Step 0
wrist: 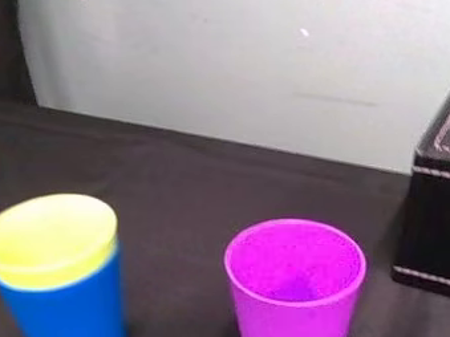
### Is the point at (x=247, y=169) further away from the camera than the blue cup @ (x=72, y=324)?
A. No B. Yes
B.

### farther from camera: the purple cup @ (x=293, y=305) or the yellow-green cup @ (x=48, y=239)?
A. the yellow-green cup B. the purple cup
A.

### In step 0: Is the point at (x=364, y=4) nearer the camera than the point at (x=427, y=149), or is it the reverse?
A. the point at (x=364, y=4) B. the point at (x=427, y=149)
B.

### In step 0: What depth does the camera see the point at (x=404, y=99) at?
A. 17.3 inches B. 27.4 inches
B.

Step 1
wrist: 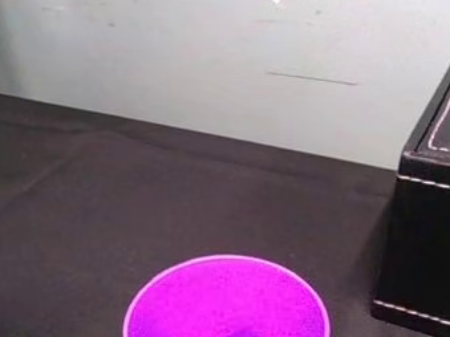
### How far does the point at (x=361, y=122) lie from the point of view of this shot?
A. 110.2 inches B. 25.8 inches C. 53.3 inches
B.

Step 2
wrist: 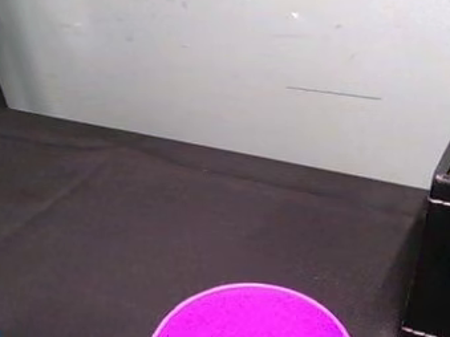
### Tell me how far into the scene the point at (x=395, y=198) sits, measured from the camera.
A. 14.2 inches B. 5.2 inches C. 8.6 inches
A.

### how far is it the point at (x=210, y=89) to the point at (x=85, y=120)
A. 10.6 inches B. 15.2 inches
A.

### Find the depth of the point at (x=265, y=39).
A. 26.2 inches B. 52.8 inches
A.

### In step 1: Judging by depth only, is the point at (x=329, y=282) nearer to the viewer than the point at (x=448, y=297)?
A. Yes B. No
B.

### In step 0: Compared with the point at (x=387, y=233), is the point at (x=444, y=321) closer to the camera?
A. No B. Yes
B.

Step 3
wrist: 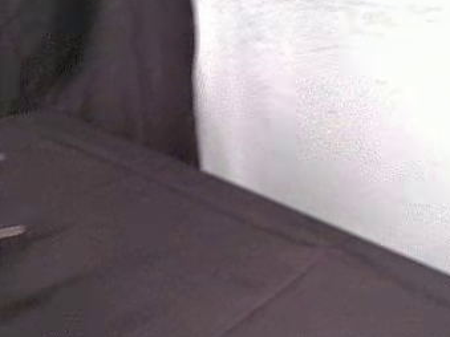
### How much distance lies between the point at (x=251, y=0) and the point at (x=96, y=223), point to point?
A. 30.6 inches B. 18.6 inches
B.

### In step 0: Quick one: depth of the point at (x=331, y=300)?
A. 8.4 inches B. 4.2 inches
A.

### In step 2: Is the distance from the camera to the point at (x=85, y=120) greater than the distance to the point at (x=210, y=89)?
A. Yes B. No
A.

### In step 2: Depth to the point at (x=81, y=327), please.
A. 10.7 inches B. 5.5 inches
A.

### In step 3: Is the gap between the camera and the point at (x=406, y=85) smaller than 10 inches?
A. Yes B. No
B.

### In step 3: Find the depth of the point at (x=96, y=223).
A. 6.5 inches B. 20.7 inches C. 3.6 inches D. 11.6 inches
B.

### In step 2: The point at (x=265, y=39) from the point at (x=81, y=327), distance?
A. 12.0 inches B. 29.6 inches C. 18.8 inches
C.

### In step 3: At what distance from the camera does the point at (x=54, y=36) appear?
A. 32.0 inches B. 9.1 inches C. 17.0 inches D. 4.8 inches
A.

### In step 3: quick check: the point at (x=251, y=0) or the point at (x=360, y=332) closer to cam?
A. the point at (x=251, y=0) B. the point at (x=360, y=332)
B.

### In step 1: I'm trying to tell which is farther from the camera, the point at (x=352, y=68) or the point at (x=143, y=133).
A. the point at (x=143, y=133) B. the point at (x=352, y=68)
B.

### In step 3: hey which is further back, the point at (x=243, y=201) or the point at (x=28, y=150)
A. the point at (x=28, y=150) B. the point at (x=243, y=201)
A.

